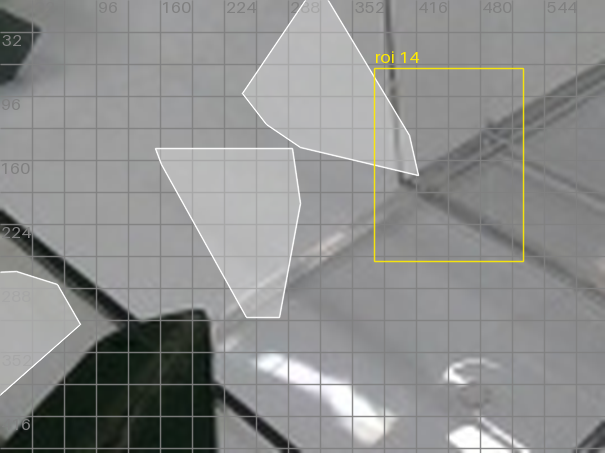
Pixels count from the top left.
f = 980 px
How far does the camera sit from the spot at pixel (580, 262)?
roughly 26.3 centimeters
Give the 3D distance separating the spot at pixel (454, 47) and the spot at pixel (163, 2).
roughly 8.5 centimeters
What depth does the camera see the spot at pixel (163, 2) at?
roughly 22.9 centimeters
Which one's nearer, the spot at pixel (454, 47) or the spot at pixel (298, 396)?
the spot at pixel (298, 396)
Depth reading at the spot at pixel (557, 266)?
roughly 26.2 centimeters
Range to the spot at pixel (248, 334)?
roughly 25.8 centimeters
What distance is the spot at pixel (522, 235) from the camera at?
roughly 27.5 centimeters
